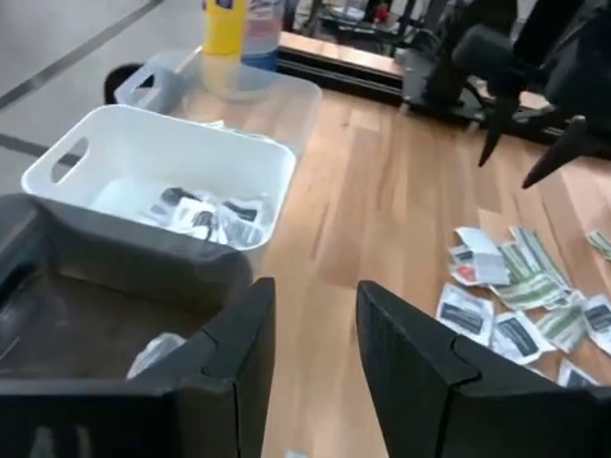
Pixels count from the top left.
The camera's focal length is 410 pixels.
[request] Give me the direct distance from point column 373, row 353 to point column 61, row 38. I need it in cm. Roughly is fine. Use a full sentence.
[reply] Going straight from point column 373, row 353 to point column 61, row 38 covers 288 cm.
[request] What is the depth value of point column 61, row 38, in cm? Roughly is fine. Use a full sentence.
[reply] The depth of point column 61, row 38 is 232 cm.
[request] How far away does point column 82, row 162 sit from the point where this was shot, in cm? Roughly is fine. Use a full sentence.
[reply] The distance from the camera to point column 82, row 162 comes out to 36 cm.
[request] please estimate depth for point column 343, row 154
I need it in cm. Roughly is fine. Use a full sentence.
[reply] In this image, the depth of point column 343, row 154 is roughly 53 cm.
